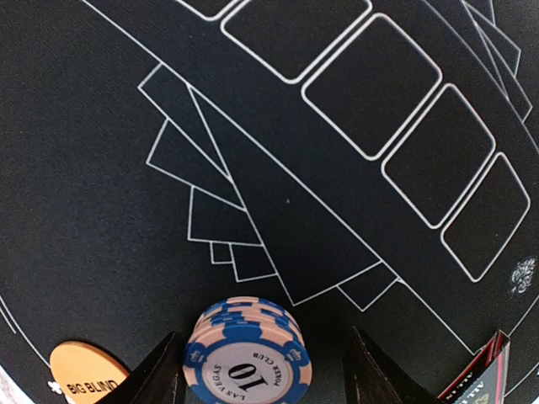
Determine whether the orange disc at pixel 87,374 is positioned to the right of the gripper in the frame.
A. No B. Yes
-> A. No
